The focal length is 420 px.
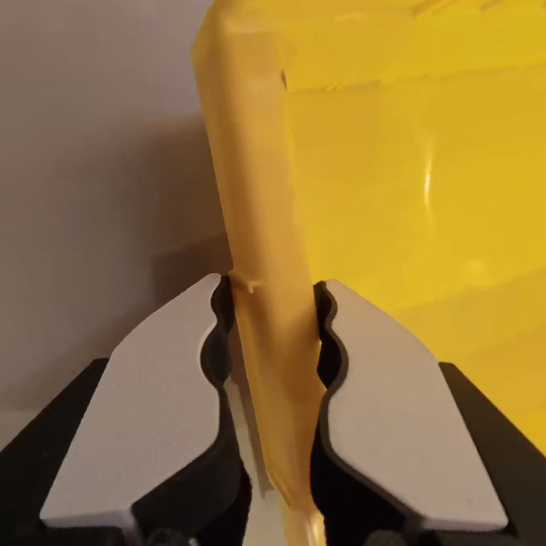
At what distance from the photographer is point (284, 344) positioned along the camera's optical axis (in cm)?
11.8

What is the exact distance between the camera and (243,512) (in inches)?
6.90

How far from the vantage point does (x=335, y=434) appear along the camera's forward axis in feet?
0.24

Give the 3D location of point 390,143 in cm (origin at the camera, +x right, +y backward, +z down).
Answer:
(4.7, -17.5, -5.0)

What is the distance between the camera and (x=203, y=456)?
0.07 metres

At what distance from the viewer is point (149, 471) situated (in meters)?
0.07

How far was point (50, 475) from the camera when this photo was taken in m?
0.07

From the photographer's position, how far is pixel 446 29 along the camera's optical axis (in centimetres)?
13.7

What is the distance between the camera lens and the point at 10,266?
0.431 feet

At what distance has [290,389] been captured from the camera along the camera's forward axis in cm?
12.0
